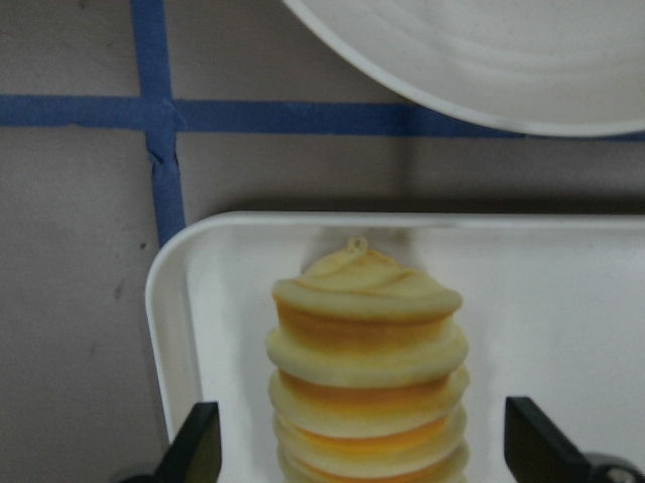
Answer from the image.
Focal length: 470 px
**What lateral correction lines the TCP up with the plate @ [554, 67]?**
Compared with the fingertips, the plate @ [554, 67] sits off to the side by 0.052 meters to the right.

